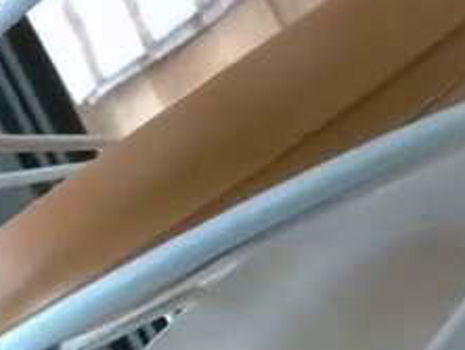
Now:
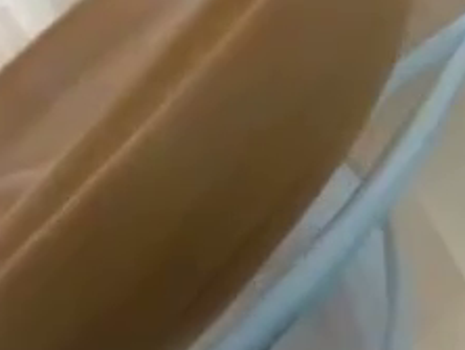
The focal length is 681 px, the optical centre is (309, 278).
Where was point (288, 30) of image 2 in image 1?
out of view
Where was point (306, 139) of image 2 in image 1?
[392, 50]
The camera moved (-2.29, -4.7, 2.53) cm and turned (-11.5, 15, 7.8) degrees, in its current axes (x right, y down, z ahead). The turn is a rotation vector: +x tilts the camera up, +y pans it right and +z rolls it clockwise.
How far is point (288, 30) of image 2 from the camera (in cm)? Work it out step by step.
In image 1: out of view, so can't triangulate
Depth ~ 8.4 cm
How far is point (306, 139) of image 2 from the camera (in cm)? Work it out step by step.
In image 1: (392, 50)
Lens distortion: small
With the camera's turn undone = (392, 50) rotated by (11.5, -15, -7.8) degrees = (167, -116)
Disparity in y = -116 - 139 = -255 px
Pixels from centre = -116 - 278 = -394 px
Depth = (focal length * move down - pixels from centre * move ahead) / disparity = (681 * (-4.7) - (-394) * 2.53) / (-255) = (-3200.7 - (-996.82)) / (-255) = -2203.88 / (-255) = 8.6 cm
